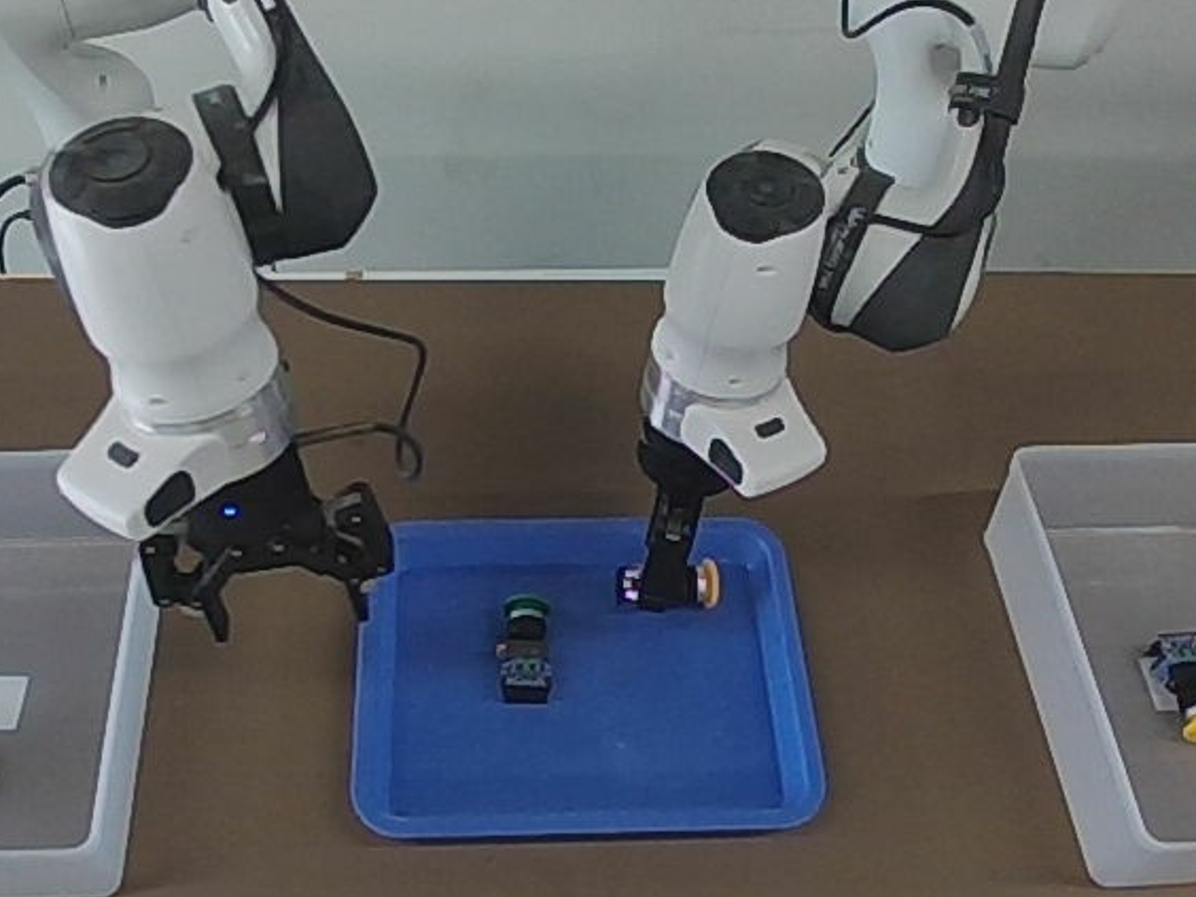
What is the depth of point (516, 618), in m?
0.998
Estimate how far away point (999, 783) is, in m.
0.948
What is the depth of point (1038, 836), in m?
0.923
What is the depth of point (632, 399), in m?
1.163
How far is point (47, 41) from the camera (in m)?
1.118
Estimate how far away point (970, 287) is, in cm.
79.9
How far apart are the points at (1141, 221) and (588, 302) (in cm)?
126.2
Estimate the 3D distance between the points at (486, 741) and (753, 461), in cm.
30.2
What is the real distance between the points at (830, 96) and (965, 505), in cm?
95.8
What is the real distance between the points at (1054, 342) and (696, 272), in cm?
57.8
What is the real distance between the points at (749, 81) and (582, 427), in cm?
91.3
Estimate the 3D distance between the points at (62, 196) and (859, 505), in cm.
72.0
